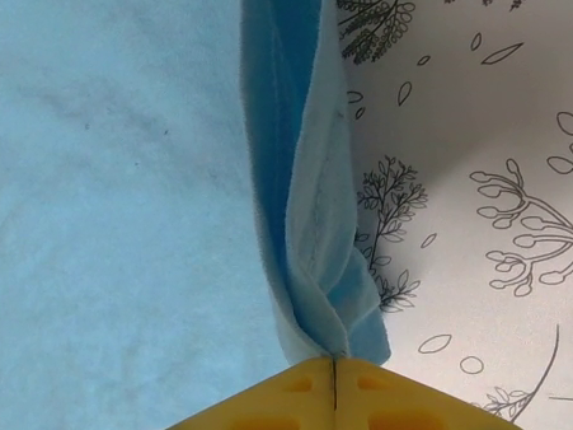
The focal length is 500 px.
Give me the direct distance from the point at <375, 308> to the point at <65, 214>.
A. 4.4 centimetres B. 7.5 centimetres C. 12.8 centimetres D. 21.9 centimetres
C. 12.8 centimetres

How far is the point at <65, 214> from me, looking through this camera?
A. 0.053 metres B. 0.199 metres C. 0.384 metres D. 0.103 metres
B. 0.199 metres

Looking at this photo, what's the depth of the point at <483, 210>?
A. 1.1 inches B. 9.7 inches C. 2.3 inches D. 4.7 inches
D. 4.7 inches

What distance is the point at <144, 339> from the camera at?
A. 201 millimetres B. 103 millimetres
A. 201 millimetres

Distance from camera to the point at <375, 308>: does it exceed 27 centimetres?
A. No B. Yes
A. No

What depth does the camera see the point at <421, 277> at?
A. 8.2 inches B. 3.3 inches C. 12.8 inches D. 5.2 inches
D. 5.2 inches

